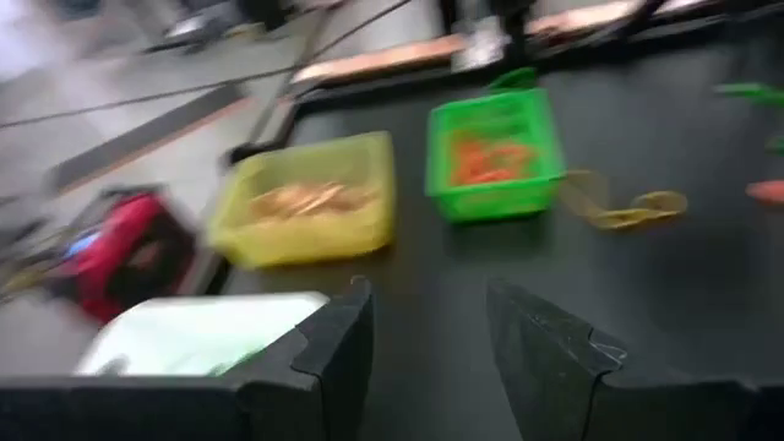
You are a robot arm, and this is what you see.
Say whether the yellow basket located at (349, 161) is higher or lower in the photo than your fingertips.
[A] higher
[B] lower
[A] higher
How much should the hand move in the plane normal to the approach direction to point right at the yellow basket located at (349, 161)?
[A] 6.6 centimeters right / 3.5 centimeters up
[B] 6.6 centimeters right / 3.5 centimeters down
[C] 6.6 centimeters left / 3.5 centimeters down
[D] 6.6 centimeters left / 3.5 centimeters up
[C] 6.6 centimeters left / 3.5 centimeters down
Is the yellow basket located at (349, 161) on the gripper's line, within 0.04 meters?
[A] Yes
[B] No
[B] No
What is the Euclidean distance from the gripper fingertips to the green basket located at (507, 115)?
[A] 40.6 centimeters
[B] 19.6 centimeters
[A] 40.6 centimeters
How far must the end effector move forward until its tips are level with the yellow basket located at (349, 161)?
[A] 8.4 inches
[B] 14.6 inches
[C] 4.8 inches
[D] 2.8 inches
[B] 14.6 inches
